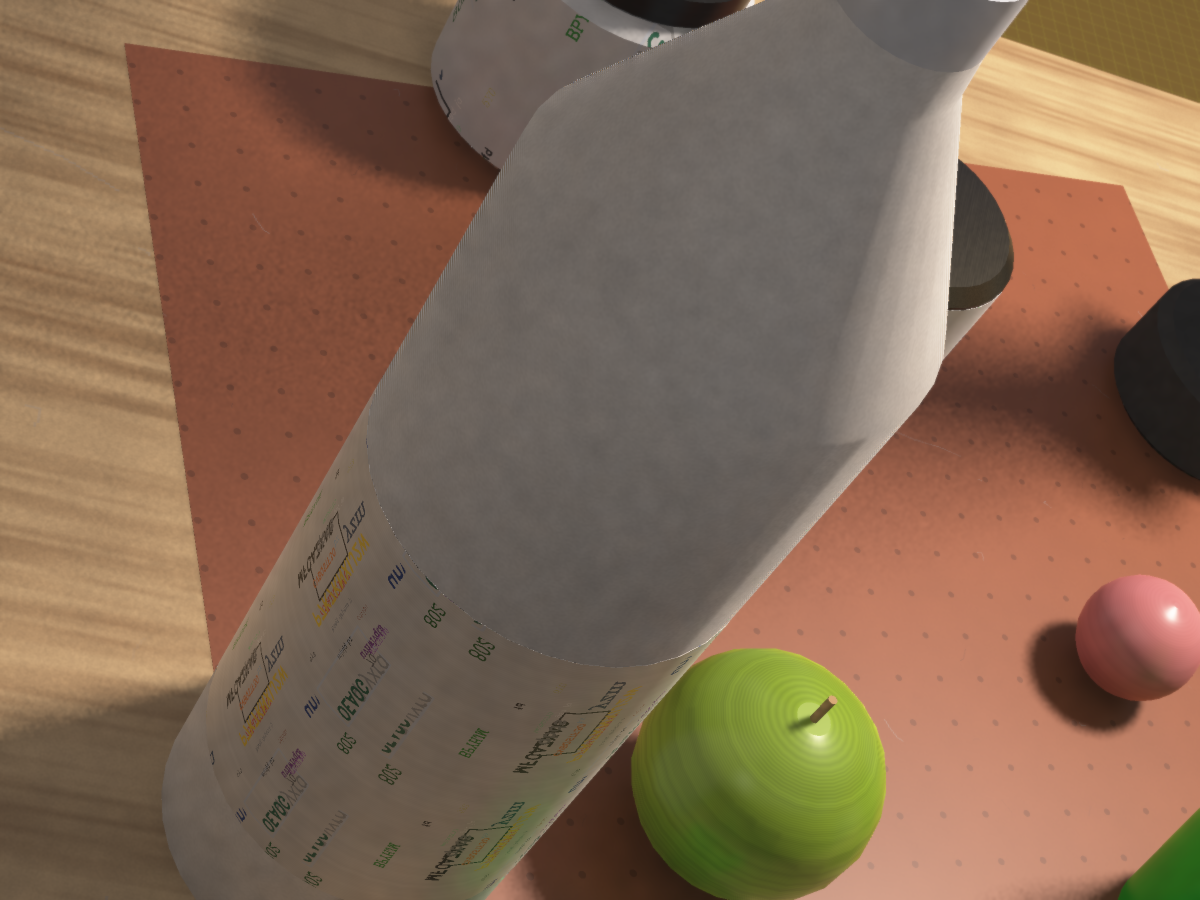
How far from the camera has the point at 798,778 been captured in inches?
22.44

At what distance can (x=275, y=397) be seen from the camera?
0.649 metres

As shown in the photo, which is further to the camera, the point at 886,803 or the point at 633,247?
the point at 886,803

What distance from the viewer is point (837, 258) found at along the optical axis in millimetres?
371

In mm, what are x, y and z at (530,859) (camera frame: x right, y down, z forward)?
(-18, 108, 594)

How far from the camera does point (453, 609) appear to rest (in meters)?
0.436

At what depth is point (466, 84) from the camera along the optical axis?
72.6 cm

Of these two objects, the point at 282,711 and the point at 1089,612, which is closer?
the point at 282,711

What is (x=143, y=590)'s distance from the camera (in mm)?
593

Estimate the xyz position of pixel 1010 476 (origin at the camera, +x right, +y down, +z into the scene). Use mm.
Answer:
(139, 9, 761)

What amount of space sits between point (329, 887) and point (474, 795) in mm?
57

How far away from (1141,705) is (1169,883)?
92 mm

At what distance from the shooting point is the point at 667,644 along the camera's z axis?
17.35 inches

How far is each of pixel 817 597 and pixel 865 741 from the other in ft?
0.360

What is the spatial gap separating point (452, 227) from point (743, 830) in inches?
9.43

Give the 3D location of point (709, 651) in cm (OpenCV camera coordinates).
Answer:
(3.2, 5.9, 66.1)

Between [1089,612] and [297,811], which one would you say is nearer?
[297,811]

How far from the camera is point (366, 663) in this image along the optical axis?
0.461m

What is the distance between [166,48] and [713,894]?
0.319 m

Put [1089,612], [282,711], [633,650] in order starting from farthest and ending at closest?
[1089,612] → [282,711] → [633,650]

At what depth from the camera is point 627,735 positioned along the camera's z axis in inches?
19.29

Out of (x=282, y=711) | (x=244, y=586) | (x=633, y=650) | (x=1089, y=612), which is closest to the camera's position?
(x=633, y=650)

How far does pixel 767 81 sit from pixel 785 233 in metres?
0.025
